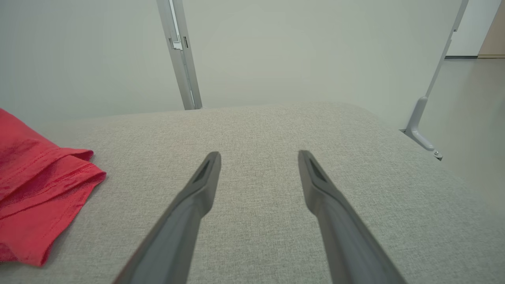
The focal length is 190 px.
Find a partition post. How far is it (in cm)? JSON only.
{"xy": [179, 55], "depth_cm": 68.5}
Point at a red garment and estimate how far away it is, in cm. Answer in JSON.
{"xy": [36, 185], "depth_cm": 23.1}
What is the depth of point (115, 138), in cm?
35.2
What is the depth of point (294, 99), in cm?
80.6
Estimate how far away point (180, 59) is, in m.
0.692
